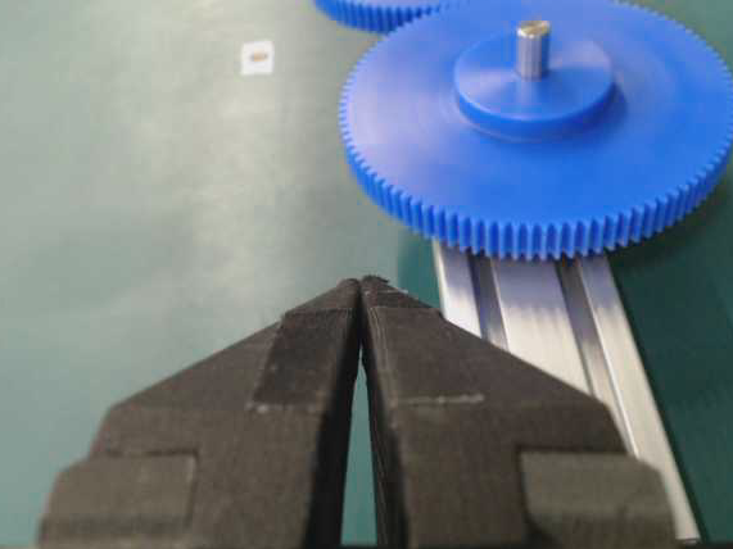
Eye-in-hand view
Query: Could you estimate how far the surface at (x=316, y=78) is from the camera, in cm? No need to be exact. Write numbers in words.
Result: Forty-five centimetres
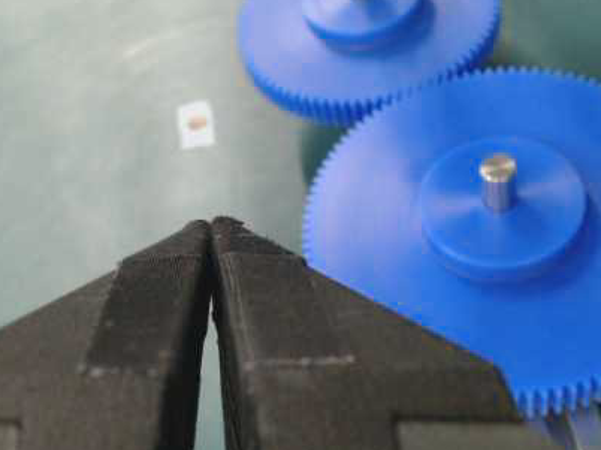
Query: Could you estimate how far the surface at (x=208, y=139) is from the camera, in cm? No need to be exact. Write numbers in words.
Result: Fifty-one centimetres
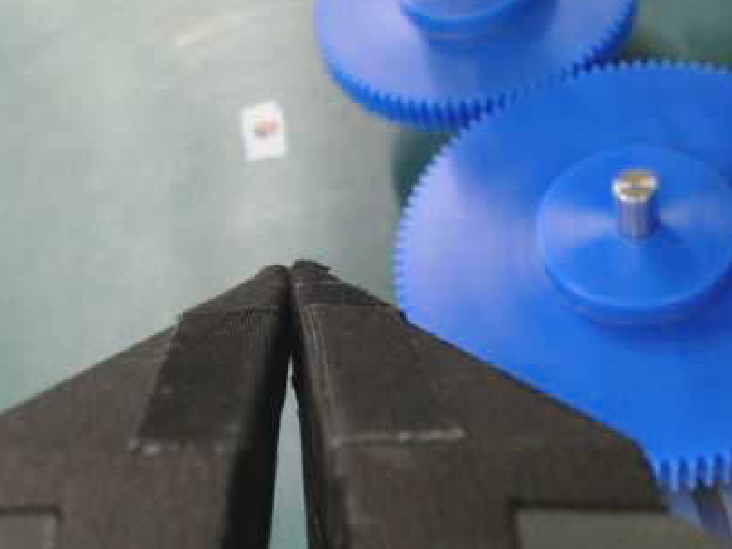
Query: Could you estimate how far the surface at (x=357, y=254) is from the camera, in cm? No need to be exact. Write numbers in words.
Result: Forty-six centimetres
